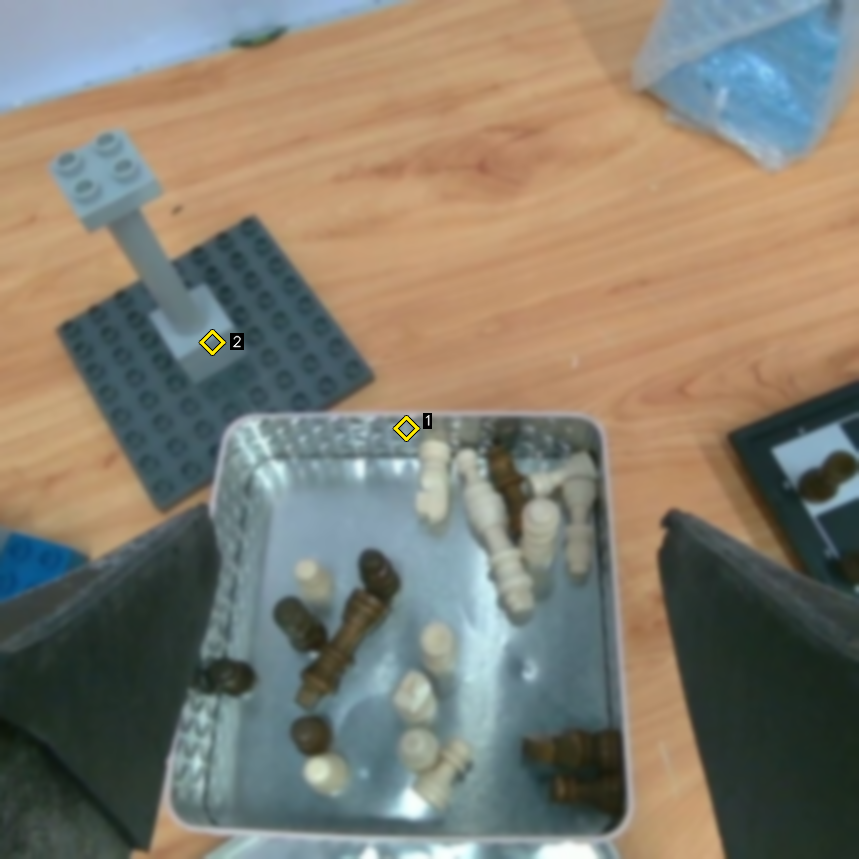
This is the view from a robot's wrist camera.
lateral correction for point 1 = left
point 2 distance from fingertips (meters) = 0.268
